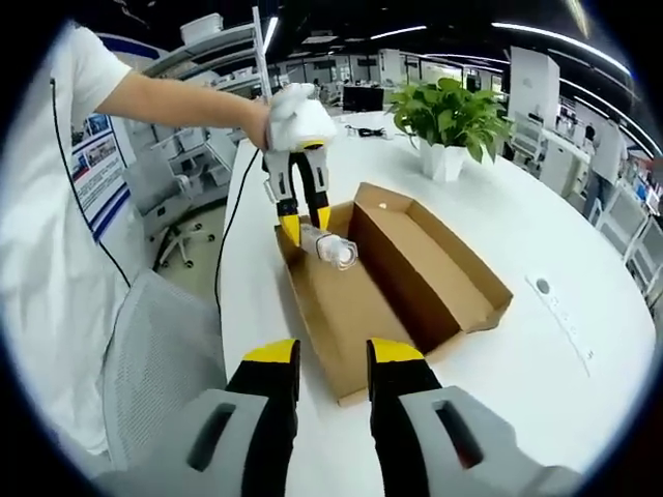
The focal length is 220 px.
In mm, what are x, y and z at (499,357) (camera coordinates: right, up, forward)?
(256, -173, 226)

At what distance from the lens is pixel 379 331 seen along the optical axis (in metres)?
0.298

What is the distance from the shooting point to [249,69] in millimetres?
2218

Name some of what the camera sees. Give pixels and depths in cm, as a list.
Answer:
- bottle (334, 250): 23.5 cm
- potted plant (451, 119): 40.5 cm

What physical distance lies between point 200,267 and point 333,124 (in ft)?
5.733

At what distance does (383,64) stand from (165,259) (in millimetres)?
6419

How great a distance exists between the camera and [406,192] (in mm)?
571

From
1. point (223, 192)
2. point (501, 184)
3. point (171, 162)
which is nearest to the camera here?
point (501, 184)

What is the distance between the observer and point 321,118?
20.5 centimetres

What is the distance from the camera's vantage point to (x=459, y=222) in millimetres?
457

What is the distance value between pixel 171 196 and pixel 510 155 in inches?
180.20

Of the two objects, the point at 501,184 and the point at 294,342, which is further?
the point at 501,184

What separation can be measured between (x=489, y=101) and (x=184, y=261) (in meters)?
2.114

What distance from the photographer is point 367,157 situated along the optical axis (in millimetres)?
772

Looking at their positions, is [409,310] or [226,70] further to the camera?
[226,70]

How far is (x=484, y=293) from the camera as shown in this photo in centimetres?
30.3

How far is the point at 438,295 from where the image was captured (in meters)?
0.238

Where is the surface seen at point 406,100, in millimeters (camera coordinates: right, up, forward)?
(207, 402, 489)
